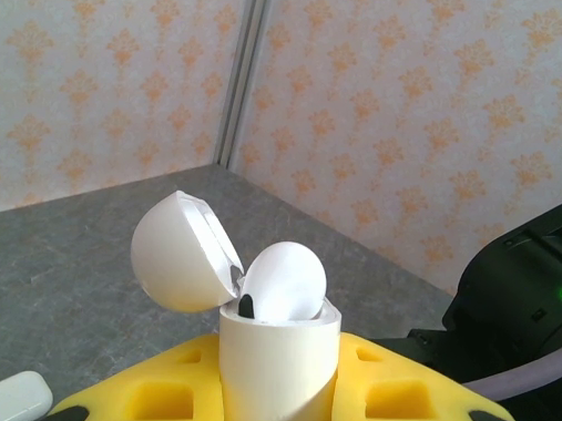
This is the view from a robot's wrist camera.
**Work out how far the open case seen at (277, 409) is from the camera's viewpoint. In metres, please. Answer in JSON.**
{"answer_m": 0.068}

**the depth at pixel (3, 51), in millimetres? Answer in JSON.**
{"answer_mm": 524}

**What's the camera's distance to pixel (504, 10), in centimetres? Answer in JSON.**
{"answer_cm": 61.8}

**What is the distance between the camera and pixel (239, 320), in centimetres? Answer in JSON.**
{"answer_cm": 7.0}

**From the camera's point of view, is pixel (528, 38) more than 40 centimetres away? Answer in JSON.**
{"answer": true}

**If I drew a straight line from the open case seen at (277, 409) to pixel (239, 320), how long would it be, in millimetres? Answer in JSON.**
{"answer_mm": 15}

